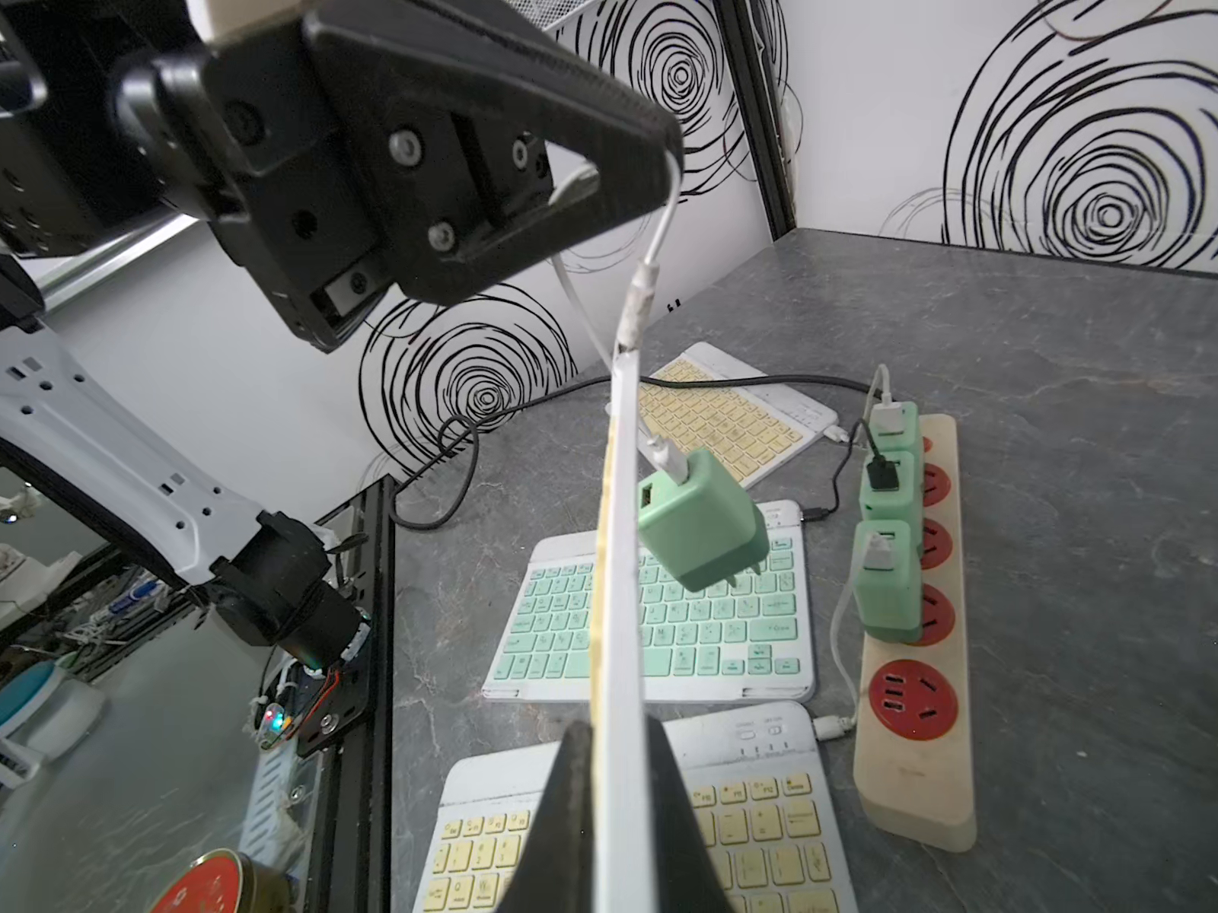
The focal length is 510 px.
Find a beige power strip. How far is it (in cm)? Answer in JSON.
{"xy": [913, 774], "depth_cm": 22.5}
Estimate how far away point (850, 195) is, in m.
0.707
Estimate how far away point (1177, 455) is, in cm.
30.1
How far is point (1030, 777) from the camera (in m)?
0.230
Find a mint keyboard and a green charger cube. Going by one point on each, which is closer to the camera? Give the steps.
Mint keyboard: at (725, 638), depth ≈ 33.9 cm
Green charger cube: at (887, 575), depth ≈ 24.3 cm
Comparison: 24.3 < 33.9
Answer: green charger cube
